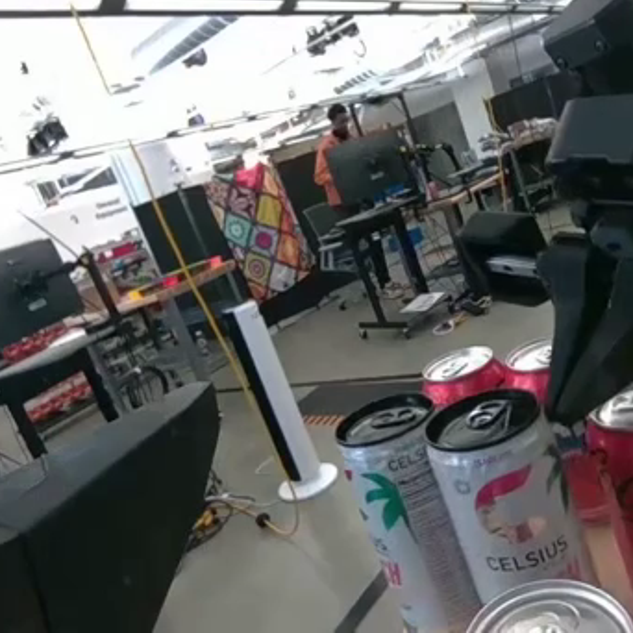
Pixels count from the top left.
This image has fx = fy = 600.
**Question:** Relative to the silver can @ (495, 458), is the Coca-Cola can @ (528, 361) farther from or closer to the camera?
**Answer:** Farther

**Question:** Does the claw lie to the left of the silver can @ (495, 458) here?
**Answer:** Yes

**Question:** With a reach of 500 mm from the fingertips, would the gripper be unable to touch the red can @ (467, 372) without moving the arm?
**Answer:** No

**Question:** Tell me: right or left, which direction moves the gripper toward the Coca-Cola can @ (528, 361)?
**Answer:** Right

